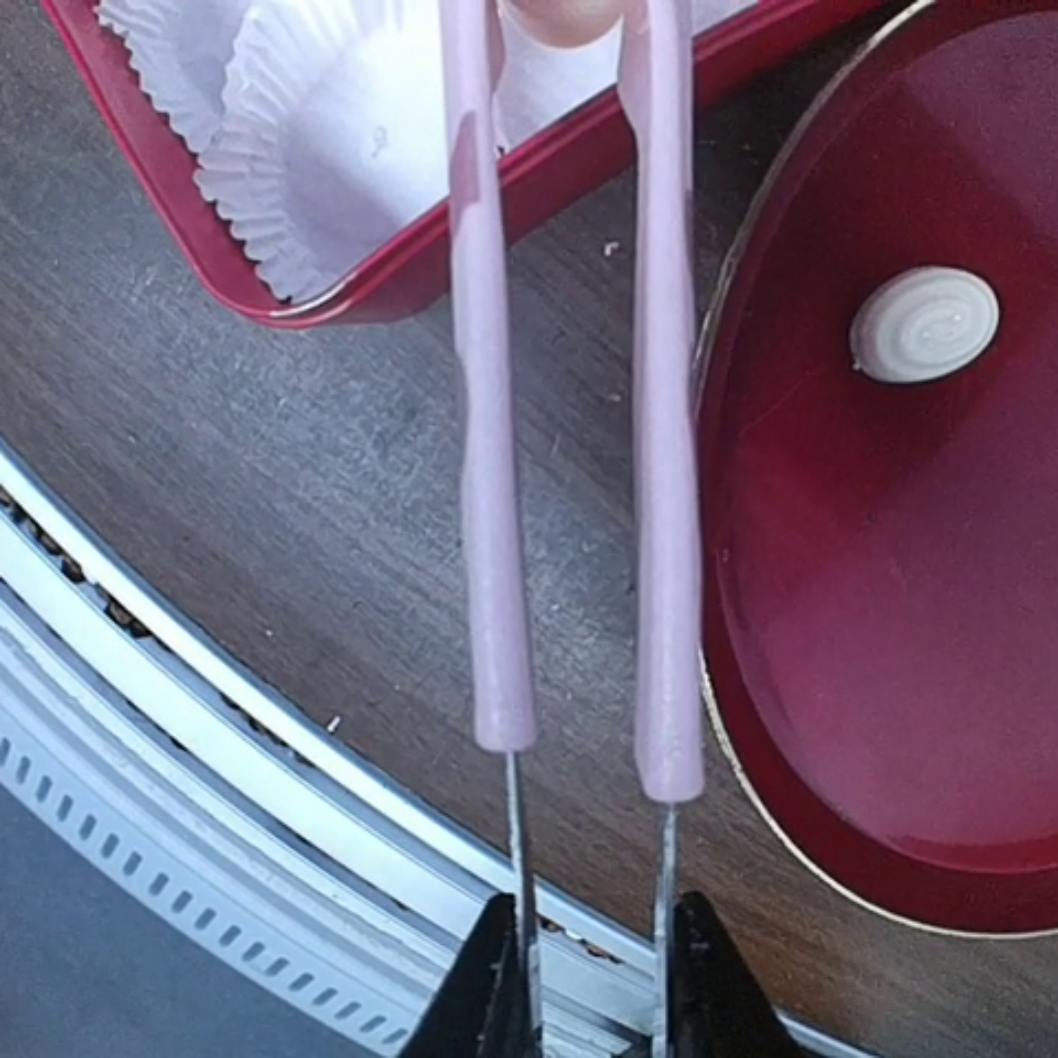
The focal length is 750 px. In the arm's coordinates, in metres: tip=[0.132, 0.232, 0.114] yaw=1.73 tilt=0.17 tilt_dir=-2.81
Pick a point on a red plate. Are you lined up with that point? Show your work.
Red plate: pixel (995, 583)
Where the gripper would land: (607, 631)
Offset right in the picture ~ 0.108 m
Offset up in the picture ~ 0.012 m
Picture right, in the arm's axes = (cos(yaw), sin(yaw)) = (cos(1.73), sin(1.73)) = (-0.159, 0.987)
Picture up, in the arm's axes = (-sin(yaw), cos(yaw)) = (-0.987, -0.159)
Move = offset right * picture right + offset up * picture up = 0.108 * (-0.159, 0.987) + 0.012 * (-0.987, -0.159) = (-0.029, 0.105) m
Goal = tip + move = (0.132, 0.232) + (-0.029, 0.105) = (0.103, 0.337) m
Distance to move = sqrt((-0.029)**2 + 0.105**2) = 0.109 m
Lined up (within 0.02 m)? 0.109 >= 0.02, so no
